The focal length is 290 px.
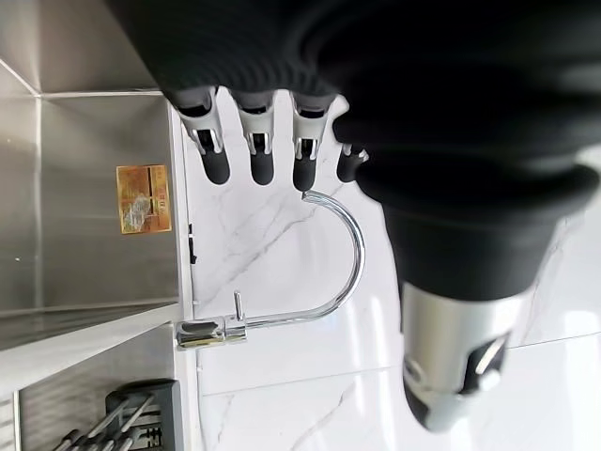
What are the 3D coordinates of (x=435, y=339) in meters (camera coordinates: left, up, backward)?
(-0.029, -0.021, -0.063)

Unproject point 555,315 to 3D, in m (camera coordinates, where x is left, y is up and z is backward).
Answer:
(-0.582, -0.170, -0.661)

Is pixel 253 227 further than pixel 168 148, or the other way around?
pixel 253 227

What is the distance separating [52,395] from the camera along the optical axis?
369mm

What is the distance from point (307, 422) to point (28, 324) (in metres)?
0.481

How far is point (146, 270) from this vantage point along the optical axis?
451 millimetres

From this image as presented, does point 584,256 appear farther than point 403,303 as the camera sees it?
Yes

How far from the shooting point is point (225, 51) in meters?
0.063

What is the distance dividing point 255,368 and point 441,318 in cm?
56.6

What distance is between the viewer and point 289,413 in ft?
1.840

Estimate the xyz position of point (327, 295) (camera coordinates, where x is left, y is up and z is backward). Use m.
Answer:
(-0.049, -0.112, -0.604)

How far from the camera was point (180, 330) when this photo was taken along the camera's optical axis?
0.424m

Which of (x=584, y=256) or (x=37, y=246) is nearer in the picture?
(x=37, y=246)

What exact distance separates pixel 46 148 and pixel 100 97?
0.118 meters

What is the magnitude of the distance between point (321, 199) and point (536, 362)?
0.634 meters

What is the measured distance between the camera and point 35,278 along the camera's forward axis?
41.7 centimetres

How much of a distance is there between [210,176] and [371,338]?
54.0 cm

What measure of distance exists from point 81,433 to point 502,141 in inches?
15.41

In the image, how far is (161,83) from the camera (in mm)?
83

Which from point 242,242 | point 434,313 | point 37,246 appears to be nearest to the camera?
point 434,313

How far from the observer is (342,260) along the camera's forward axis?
61.9cm

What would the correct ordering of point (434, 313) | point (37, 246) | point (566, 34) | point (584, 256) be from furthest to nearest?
point (584, 256)
point (37, 246)
point (434, 313)
point (566, 34)

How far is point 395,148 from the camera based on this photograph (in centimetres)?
5.5
